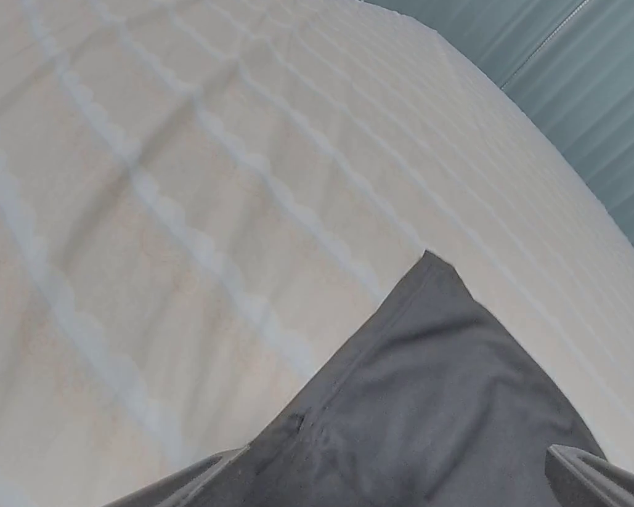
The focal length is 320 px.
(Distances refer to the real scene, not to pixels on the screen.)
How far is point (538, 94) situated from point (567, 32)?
12.31 inches

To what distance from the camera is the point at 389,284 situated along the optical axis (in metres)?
0.230

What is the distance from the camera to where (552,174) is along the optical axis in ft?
2.203

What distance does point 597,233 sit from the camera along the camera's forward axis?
1.979ft

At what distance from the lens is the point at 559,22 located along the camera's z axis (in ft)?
3.137

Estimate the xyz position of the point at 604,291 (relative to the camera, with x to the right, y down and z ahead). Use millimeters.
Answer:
(511, 55, 425)

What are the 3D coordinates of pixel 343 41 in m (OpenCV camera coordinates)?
(0.028, -0.353, 0.491)

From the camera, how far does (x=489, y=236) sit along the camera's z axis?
330mm

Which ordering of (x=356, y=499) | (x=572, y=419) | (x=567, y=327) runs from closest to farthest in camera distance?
(x=356, y=499)
(x=572, y=419)
(x=567, y=327)

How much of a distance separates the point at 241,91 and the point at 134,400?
26.7 centimetres

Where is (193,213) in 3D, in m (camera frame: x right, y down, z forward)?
(-0.077, -0.025, 0.201)

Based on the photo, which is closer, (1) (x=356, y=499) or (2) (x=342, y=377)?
(1) (x=356, y=499)

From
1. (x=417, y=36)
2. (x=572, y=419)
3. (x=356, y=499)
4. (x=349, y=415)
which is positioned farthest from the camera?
(x=417, y=36)

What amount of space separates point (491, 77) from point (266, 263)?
1.574m

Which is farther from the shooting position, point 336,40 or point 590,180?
point 590,180

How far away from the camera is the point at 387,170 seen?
0.313m

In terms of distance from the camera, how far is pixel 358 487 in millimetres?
132

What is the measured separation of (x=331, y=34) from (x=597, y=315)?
2.051ft

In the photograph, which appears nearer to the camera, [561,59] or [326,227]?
[326,227]

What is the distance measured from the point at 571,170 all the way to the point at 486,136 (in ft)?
2.150

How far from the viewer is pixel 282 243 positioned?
0.705 feet

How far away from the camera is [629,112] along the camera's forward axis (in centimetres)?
90.0

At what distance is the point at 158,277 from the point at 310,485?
0.430 ft
